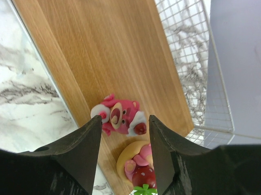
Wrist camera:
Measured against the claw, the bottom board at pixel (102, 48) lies left.
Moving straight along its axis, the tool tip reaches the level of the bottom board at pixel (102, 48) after 4 inches.
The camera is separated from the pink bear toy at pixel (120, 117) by 6 inches.
